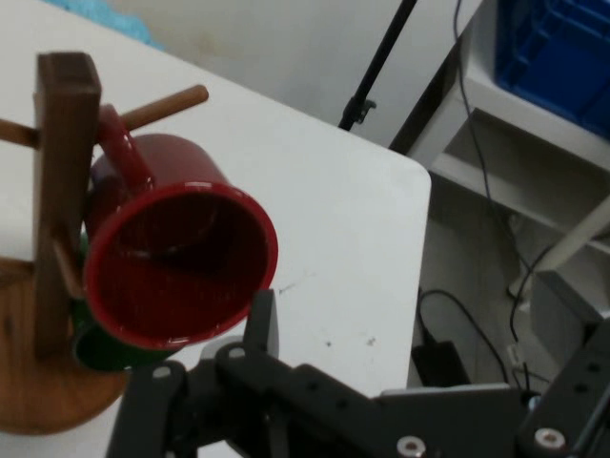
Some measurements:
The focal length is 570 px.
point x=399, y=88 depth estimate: 1.184 m
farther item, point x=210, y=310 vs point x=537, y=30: point x=537, y=30
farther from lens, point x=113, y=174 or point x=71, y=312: point x=71, y=312
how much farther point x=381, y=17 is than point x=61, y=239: 0.754 m
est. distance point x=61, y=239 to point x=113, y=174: 0.053 m
